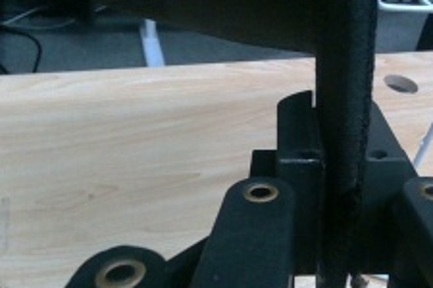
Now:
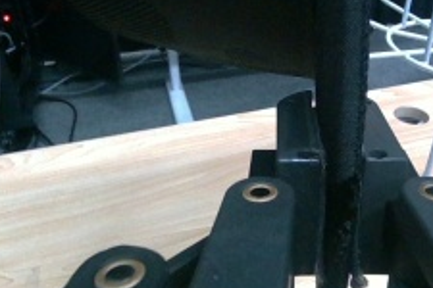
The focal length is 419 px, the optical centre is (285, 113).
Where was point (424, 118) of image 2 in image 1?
[413, 88]
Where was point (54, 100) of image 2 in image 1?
[17, 33]
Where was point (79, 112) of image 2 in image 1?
[44, 48]
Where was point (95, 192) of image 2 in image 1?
[72, 127]
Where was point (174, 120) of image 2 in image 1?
[145, 67]
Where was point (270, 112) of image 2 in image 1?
[259, 64]
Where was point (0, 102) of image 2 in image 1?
out of view
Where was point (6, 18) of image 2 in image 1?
out of view
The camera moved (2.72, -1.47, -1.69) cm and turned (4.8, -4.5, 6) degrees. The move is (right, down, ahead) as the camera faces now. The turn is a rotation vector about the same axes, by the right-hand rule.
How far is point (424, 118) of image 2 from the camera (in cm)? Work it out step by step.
Same point in image 1: (413, 88)
Lens distortion: small
Without the rotation = (413, 88) rotated by (-4.8, 4.5, -6) degrees = (448, 108)
Parallax in x = 448 − 424 = 24 px
Pixels from centre = 448 − 285 = 163 px
Depth = (focal length × move right − pixels from centre × move ahead) ÷ parallax = (419 × 2.72 − 163 × (-1.69)) ÷ 24 = (1139.68 − (-275.47)) ÷ 24 = 1415.15 ÷ 24 = 59.0 cm
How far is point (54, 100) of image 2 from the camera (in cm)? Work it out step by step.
Same point in image 1: (17, 33)
Lens distortion: small
Without the rotation = (17, 33) rotated by (-4.8, 4.5, -6) degrees = (59, 97)
Parallax in x = 59 − 54 = 5 px, too small to triangulate
Depth ≈ 176.9 cm
